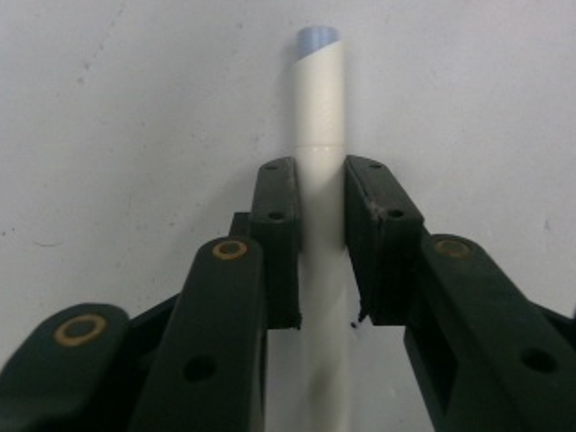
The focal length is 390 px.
Q1. depth from camera for the white tube at pixel 319,116
No need to be exact. Don't use digits.
A1. Nine centimetres

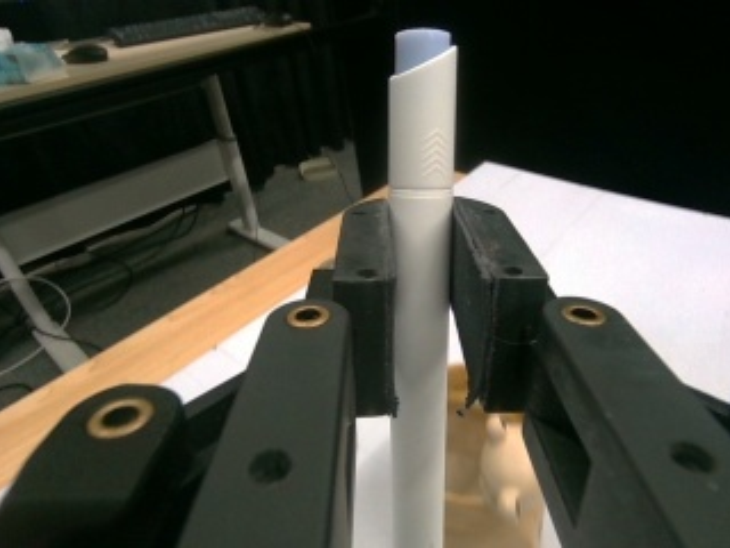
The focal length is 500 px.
Q2. depth from camera for the white pen at pixel 420,284
No need to be exact. Don't use digits.
A2. Ten centimetres

